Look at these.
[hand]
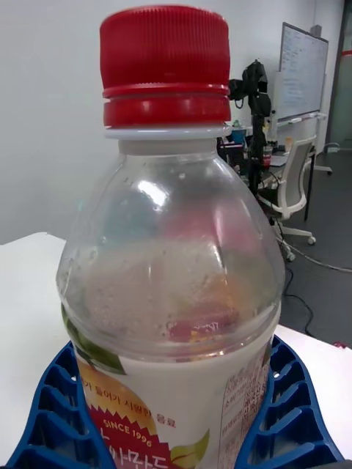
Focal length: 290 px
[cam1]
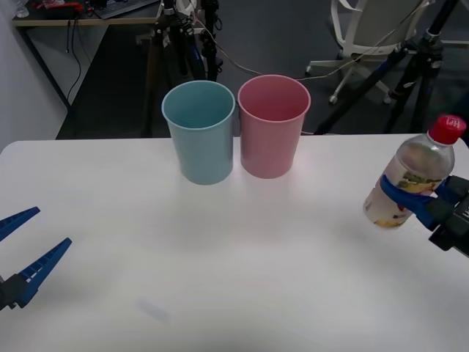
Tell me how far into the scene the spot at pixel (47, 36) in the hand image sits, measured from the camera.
Depth: 1.4 m.

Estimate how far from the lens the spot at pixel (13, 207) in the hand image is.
It's roughly 1.5 m from the lens.

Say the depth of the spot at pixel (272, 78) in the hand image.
Somewhere near 3.3 m.

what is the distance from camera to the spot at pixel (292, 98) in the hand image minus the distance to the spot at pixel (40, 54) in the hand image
By about 1.9 m.

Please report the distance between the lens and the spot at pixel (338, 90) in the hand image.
Its depth is about 5.6 m.

